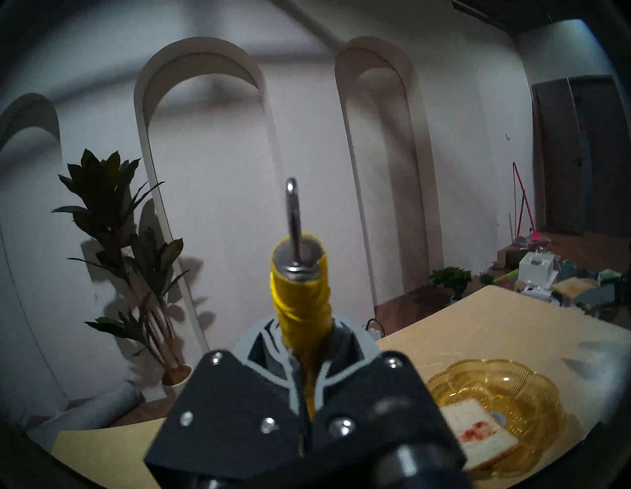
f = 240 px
Q1. What depth does the camera see the spot at pixel (375, 230) at, in feet? Leave out the unit.
A1. 6.7

Q2. Which one is less deep in the scene, the spot at pixel (461, 138) or the spot at pixel (527, 248)?
A2. spot at pixel (461, 138)

Q3. How far away from the viewer does the spot at pixel (469, 401) sit, in feet? Leave out the unit.
A3. 1.0

Q4. Range to the spot at pixel (465, 267), in feet? Leave out the unit.
A4. 7.3

Q5. Give me the depth of the spot at pixel (279, 126). (in feet) Leave out the unit.
A5. 4.9

